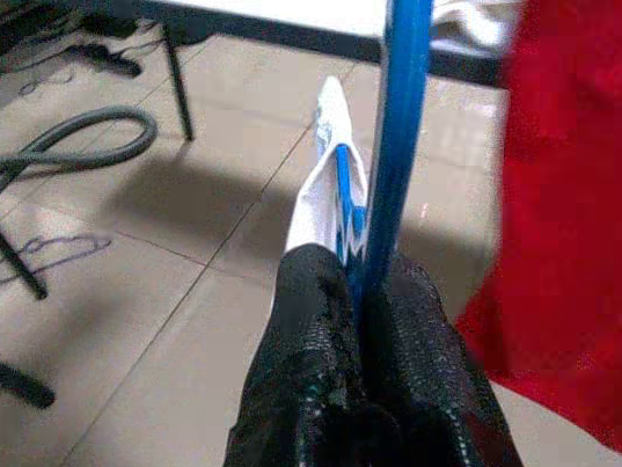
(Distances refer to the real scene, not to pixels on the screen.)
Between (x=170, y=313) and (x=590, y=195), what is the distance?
33.41 inches

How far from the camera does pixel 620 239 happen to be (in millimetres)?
196

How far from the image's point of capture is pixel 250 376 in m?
0.065

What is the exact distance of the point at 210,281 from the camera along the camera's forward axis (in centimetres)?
97.3

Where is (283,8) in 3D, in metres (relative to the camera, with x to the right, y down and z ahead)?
(-0.014, -0.112, 0.231)

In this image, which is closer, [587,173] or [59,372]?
[587,173]

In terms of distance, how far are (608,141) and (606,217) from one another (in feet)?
0.108

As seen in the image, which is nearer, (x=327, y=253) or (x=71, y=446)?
(x=327, y=253)

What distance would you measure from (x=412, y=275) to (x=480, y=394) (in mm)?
21

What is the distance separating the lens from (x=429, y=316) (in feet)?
0.218

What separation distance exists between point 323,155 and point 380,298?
0.247ft

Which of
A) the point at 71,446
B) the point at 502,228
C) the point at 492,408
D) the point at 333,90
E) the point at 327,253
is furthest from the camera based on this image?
the point at 71,446

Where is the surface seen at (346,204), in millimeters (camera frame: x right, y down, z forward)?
(9, -8, 123)

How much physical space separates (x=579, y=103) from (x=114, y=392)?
33.74 inches

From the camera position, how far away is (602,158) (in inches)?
7.34

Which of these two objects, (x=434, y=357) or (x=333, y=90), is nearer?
(x=434, y=357)

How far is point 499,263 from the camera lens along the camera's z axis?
0.785 feet

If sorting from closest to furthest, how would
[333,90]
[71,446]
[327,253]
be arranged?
[327,253] < [333,90] < [71,446]

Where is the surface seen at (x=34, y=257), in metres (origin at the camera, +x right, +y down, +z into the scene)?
(-0.621, 0.055, 1.042)

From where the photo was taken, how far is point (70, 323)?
0.919m

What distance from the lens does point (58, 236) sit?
1081 millimetres

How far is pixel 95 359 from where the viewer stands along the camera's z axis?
2.844 ft

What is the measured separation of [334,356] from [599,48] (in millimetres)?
173
